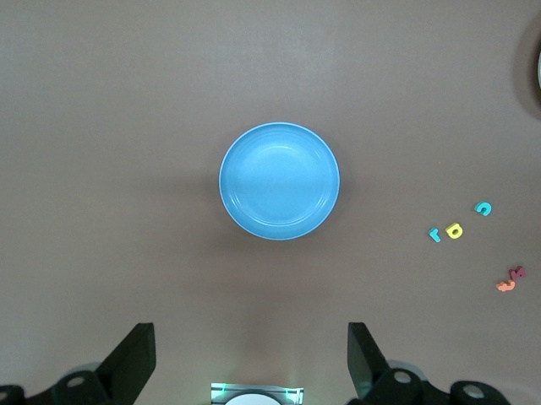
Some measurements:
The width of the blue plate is 196 mm.
